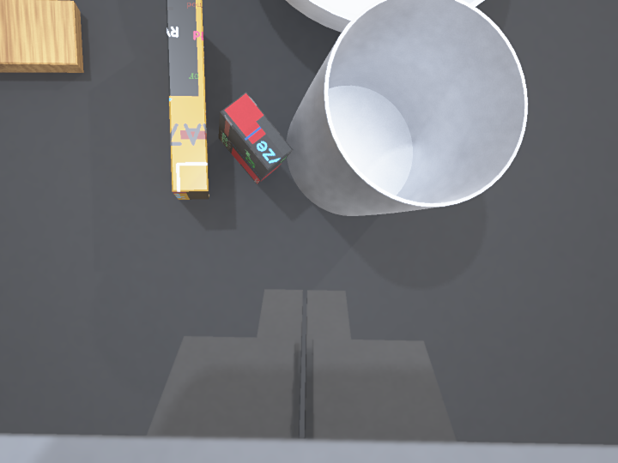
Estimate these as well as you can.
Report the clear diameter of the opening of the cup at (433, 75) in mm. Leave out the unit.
93

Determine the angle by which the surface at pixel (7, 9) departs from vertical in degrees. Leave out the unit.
90

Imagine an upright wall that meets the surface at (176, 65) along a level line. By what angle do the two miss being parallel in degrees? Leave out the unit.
90

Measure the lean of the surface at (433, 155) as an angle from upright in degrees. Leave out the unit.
2

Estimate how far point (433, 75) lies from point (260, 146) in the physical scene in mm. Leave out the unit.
111

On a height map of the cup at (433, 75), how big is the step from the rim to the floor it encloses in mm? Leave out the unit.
122

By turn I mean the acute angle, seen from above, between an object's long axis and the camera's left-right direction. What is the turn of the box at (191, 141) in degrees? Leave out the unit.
88

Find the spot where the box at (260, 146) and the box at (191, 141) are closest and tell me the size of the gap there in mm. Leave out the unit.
7

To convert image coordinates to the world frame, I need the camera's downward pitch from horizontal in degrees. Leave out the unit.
79

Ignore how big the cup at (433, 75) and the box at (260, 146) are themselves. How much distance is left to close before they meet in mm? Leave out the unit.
6

